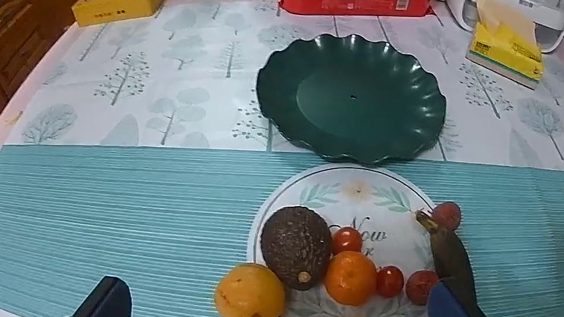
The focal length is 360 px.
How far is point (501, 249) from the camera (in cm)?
31.9
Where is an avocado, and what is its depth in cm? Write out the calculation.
Pixel: (295, 245)
Edges: (295, 205), (295, 290)
Size in pixels = 290 − 205 = 85 px
Physical size ≈ 6.8 cm
Distance from the camera = focal length × physical size / size in pixels = 360 × 6.8 / 85 = 28.8 cm
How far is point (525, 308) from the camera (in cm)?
27.8
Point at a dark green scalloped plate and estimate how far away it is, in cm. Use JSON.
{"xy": [353, 96], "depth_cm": 44.6}
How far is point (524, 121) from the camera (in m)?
0.431
